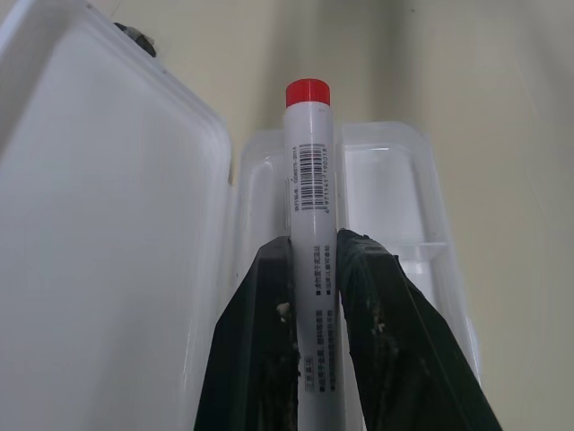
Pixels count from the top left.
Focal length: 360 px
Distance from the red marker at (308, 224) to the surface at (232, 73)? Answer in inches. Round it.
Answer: 6 in
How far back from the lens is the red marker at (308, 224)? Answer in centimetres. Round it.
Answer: 9 cm
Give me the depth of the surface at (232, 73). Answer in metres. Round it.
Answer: 0.21 m
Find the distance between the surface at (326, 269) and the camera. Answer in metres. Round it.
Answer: 0.09 m
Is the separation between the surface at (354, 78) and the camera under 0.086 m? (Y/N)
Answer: N
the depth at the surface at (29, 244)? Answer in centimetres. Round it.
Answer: 9 cm
